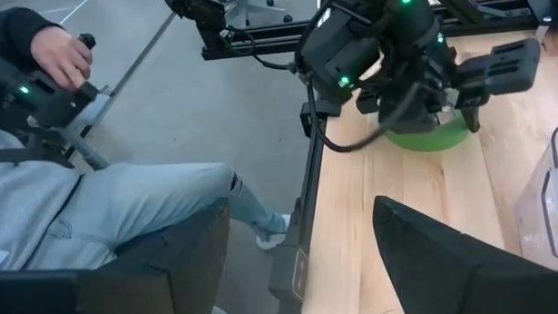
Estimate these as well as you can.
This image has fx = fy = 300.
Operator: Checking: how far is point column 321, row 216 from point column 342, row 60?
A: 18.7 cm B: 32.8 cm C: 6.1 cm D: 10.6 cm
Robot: A
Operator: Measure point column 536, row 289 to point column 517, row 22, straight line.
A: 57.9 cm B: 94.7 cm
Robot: A
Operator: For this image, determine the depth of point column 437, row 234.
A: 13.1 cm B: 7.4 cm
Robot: B
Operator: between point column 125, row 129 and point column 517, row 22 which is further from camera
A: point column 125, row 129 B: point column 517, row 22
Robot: A
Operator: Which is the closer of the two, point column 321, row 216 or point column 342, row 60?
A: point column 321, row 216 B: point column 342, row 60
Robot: B
